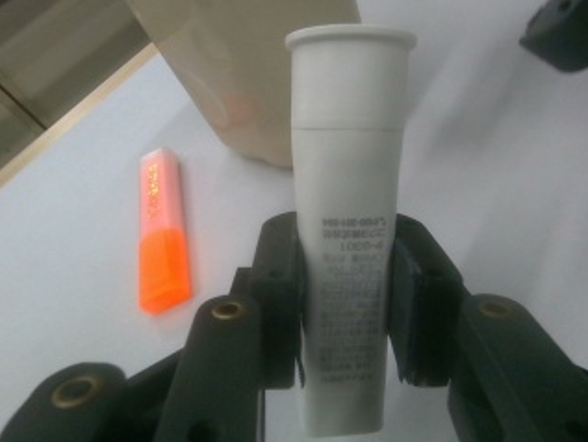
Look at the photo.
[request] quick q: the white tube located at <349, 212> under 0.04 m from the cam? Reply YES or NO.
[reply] NO
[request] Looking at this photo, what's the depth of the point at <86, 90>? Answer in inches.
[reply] approx. 55.8 in
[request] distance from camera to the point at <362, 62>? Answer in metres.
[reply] approx. 0.077 m
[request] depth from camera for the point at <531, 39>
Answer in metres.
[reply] approx. 0.098 m
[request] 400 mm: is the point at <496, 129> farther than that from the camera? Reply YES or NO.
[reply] NO
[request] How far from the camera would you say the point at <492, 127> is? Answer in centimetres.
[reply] approx. 19.2 cm
